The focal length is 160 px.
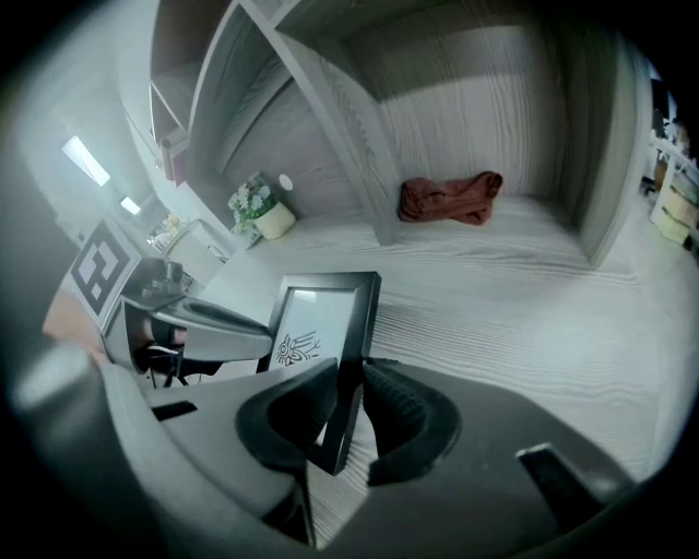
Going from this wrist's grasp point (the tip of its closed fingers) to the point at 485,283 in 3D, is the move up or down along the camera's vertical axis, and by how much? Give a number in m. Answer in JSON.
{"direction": "up", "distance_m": 0.047}

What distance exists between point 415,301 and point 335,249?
16.5 cm

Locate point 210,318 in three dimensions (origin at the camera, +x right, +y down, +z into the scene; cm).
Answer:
(-11.9, 3.6, 11.2)

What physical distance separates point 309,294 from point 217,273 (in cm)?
69.7

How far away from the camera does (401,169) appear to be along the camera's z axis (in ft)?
0.754

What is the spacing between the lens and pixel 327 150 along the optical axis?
0.879 feet

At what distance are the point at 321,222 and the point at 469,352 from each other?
1.218 feet

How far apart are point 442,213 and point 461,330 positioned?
6.06 inches

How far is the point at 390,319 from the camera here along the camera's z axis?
15.0 centimetres

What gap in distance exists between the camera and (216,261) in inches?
51.66

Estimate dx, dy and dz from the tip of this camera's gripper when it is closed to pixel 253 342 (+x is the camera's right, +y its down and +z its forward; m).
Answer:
(-0.076, 0.003, 0.017)

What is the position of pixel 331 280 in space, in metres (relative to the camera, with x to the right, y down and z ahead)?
(-0.017, 0.003, 0.143)

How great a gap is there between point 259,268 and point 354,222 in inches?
10.40

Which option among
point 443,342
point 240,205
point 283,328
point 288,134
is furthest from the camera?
point 240,205

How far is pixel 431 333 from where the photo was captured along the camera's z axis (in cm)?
12.5

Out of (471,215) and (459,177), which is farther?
(459,177)

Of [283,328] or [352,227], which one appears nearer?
[283,328]

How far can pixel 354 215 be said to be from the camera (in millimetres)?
323

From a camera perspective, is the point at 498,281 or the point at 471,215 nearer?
the point at 498,281

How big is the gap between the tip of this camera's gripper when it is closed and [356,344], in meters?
0.016

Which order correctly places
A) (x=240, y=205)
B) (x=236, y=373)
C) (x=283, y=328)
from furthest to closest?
(x=240, y=205) > (x=236, y=373) > (x=283, y=328)

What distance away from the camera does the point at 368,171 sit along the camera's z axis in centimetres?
16.6

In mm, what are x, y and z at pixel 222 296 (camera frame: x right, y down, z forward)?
(-369, 58, 401)

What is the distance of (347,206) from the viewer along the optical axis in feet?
1.186

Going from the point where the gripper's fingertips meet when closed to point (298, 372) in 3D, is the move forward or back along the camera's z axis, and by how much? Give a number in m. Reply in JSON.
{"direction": "back", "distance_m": 0.025}

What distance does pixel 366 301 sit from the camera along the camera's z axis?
125 millimetres

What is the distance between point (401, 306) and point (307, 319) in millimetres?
89
